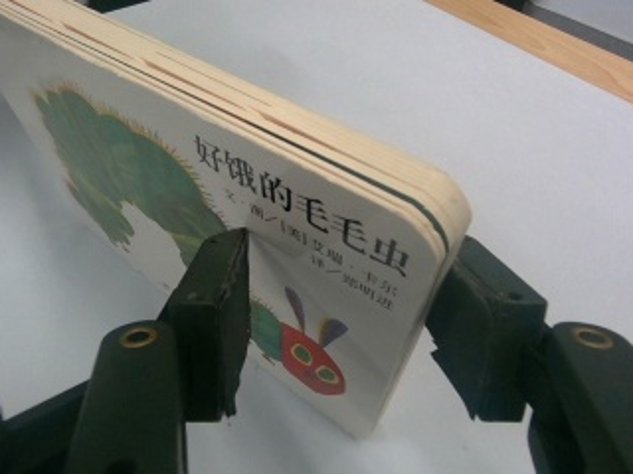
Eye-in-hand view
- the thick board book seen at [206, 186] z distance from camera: 4 in
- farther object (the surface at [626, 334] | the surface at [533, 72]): the surface at [533, 72]
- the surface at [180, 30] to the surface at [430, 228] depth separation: 12 in
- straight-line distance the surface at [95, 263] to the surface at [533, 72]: 13 in
